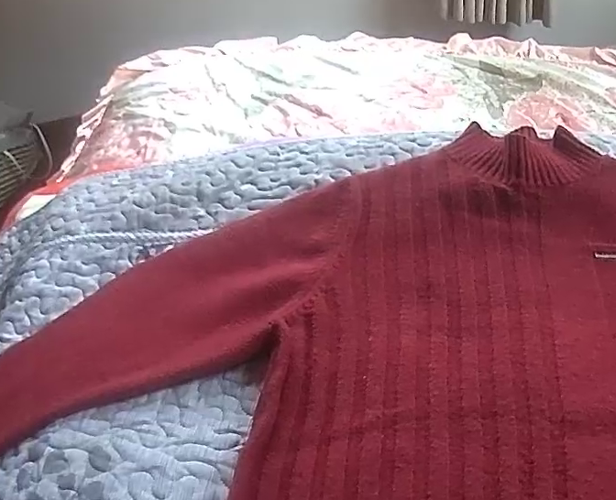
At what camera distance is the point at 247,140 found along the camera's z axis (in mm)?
1102

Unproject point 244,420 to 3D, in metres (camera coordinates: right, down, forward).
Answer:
(-0.048, 0.124, 0.396)

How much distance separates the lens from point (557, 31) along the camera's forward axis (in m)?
1.745

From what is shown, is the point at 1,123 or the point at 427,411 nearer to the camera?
the point at 427,411

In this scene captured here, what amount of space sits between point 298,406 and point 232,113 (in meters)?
0.920

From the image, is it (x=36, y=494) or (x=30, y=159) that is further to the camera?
(x=30, y=159)

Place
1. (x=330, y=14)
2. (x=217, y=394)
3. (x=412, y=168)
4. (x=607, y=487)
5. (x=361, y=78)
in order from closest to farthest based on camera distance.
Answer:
(x=607, y=487), (x=217, y=394), (x=412, y=168), (x=361, y=78), (x=330, y=14)

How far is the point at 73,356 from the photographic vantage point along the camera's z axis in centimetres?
45.6

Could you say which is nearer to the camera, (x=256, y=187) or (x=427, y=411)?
(x=427, y=411)

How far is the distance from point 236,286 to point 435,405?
0.212 metres

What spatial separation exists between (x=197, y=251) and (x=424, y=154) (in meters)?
0.242

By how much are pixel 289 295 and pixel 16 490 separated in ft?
0.923

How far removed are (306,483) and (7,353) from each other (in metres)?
0.332

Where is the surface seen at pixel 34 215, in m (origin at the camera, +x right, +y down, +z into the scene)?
(-0.362, -0.065, 0.689)

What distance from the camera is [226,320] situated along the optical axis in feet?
1.533

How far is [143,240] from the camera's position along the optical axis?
0.565 m

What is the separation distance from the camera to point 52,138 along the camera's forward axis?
2204 mm

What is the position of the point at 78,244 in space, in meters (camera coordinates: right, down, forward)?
(-0.245, -0.017, 0.570)

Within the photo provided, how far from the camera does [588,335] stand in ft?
1.301

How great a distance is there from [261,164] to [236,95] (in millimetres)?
686

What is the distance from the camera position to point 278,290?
485 mm

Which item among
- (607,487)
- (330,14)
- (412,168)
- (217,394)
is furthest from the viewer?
(330,14)

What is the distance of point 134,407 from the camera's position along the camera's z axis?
406 mm
